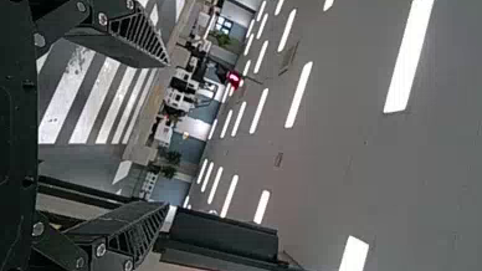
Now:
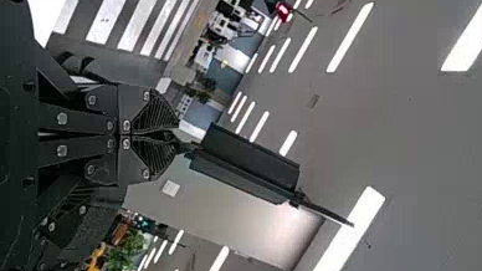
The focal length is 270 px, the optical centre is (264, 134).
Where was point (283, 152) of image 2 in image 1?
[260, 214]
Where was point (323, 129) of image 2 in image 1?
[294, 185]
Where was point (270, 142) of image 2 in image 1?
[244, 207]
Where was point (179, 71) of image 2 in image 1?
[139, 151]
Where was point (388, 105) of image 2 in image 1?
[347, 150]
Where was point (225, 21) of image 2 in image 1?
[180, 96]
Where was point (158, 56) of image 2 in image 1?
[115, 141]
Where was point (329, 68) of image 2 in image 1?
[287, 124]
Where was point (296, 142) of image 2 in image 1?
[270, 201]
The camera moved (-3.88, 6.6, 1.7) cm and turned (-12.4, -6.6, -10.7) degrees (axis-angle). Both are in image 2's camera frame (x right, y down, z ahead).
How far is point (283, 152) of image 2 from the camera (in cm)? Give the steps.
In image 1: (260, 214)
Lens distortion: small
Without the rotation = (260, 214) rotated by (12.4, 6.6, 10.7) degrees = (282, 155)
Disparity in y = 155 - 152 = 3 px, too small to triangulate
Depth ≈ 464.1 cm
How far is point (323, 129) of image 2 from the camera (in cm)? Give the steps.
In image 1: (294, 185)
Lens distortion: small
Without the rotation = (294, 185) rotated by (12.4, 6.6, 10.7) degrees = (320, 134)
Disparity in y = 134 - 129 = 5 px, too small to triangulate
Depth ≈ 374.1 cm
